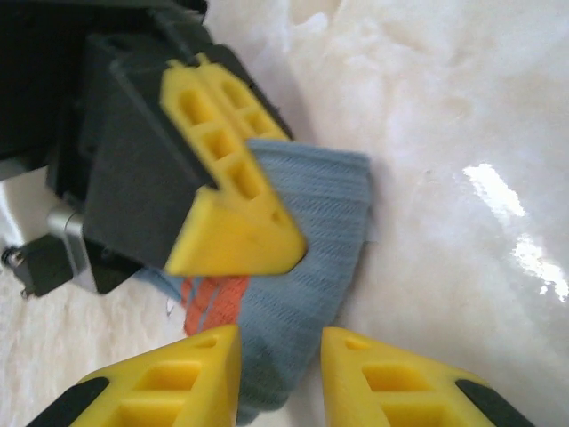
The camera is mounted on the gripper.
### Depth to the spot at (37, 304), please. Measure in cm. No need to be exact. Use a full sentence.
From the lens, the spot at (37, 304) is about 33 cm away.

### Hey, which is nearer the camera, the spot at (292, 64) or the spot at (541, 404)? Use a full sentence.
Between the spot at (292, 64) and the spot at (541, 404), the one closer to the camera is the spot at (541, 404).

### Could you tell me how far apart the spot at (37, 304) and the spot at (323, 169) really are? Measure in cm. No need to be exact. Use a full sentence.
The spot at (323, 169) lies at a distance from the spot at (37, 304) of about 35 cm.

### Quick sanity check: the spot at (499, 109) more than 20 cm out from the camera?
Nope.

